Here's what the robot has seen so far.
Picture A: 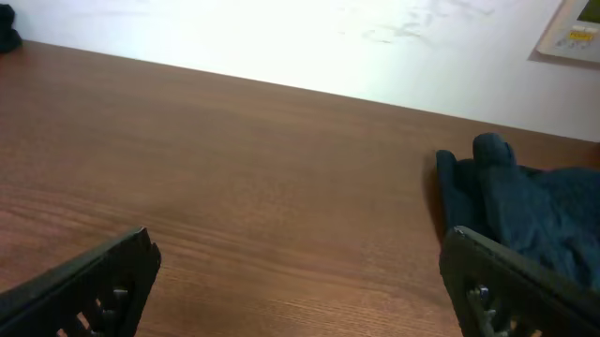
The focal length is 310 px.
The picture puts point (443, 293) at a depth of 28.2 centimeters.
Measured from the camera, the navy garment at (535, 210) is 29.4 centimeters away.
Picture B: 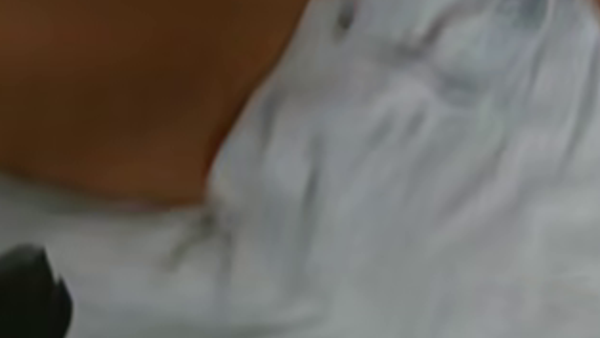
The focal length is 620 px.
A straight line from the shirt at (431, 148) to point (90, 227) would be 15.6 centimeters long.
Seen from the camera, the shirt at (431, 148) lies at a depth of 26.3 centimeters.
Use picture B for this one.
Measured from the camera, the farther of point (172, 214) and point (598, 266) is point (172, 214).
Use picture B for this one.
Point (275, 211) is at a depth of 27.2 centimeters.
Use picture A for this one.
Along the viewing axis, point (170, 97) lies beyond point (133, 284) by 42.3 centimeters.
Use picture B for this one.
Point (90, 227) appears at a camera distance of 29.0 centimeters.
